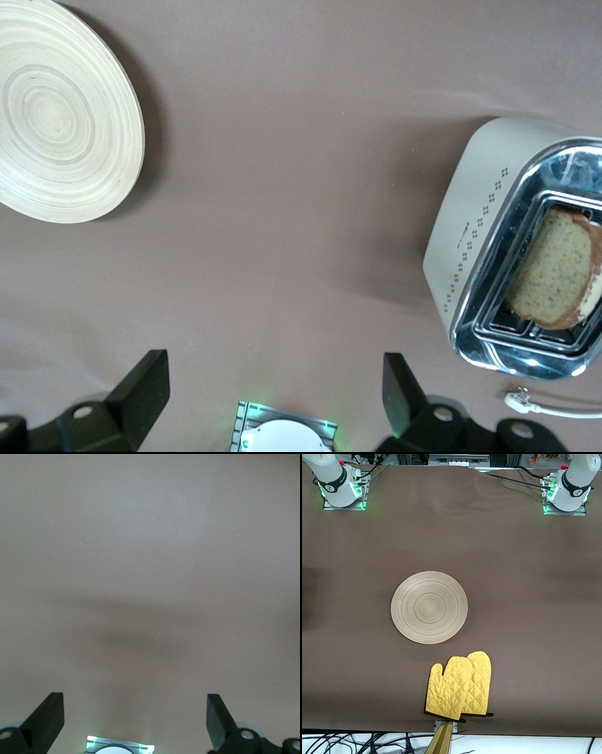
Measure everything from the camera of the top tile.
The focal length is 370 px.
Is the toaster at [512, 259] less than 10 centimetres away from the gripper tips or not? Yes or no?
no

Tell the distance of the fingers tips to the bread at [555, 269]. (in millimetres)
roughly 281 millimetres

